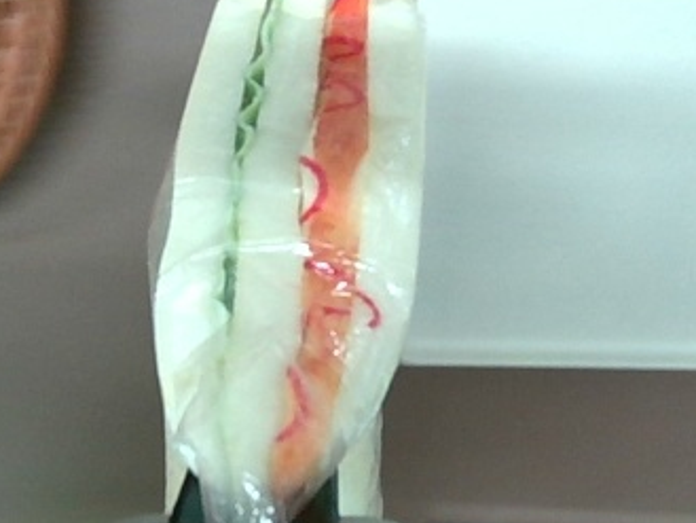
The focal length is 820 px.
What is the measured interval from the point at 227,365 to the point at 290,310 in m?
0.014

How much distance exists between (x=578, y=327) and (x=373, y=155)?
36.0 cm

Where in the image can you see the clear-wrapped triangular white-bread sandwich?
(295, 246)

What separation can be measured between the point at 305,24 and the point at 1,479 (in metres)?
0.462

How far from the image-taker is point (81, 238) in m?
0.467

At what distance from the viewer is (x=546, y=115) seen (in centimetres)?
43.7

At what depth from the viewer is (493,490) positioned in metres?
0.540

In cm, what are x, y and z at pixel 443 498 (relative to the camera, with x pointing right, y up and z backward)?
(6.2, -15.4, -54.3)

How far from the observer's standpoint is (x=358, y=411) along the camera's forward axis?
14.2cm

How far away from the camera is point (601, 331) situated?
1.608ft

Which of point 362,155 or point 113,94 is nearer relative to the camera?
point 362,155

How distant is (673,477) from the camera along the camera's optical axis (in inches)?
21.05

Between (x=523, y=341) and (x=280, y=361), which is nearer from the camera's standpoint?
(x=280, y=361)

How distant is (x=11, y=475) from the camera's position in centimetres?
53.9

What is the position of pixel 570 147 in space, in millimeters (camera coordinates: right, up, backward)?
(120, 62, -444)

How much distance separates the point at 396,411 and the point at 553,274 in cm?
12.9

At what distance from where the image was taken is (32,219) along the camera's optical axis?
0.463 m

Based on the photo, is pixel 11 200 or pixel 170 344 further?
pixel 11 200
